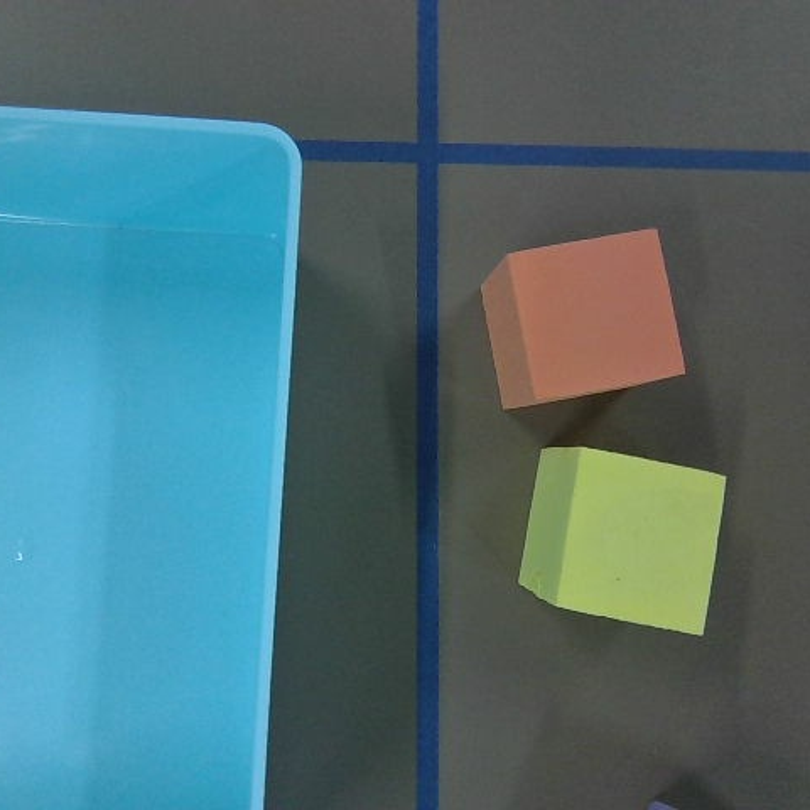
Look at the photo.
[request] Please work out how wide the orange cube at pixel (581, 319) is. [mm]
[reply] 77 mm.
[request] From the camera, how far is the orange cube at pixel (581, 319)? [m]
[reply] 0.314 m.
